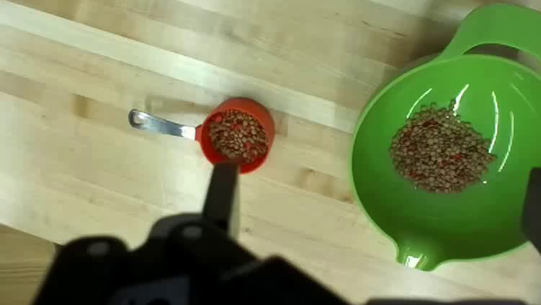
[INFO] the green bowl at pixel 475,220 depth: 0.500 meters
[INFO] range to pixel 460,288: 0.588 meters
[INFO] dist pixel 417,106 to the table at pixel 294,42: 0.133 meters
[INFO] distance the green bowl at pixel 475,220 to the red cup at pixel 239,106: 0.251 meters
[INFO] pixel 37,251/pixel 88,87 closer to camera: pixel 88,87
